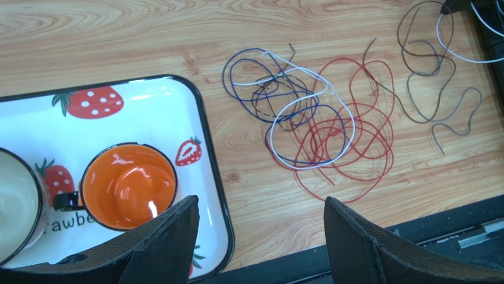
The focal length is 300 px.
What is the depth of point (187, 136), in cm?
39.2
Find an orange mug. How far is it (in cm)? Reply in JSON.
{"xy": [127, 193], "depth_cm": 35.5}
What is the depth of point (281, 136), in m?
0.42
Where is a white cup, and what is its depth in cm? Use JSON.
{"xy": [7, 195], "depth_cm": 33.2}
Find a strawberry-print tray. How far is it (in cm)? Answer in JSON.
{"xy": [56, 126], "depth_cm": 36.5}
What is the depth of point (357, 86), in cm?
46.3
